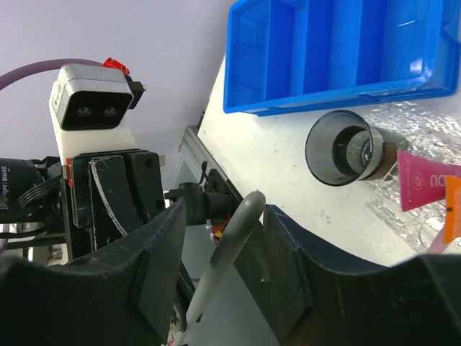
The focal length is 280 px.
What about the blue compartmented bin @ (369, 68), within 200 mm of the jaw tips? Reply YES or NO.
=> NO
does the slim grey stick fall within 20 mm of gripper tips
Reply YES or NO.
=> NO
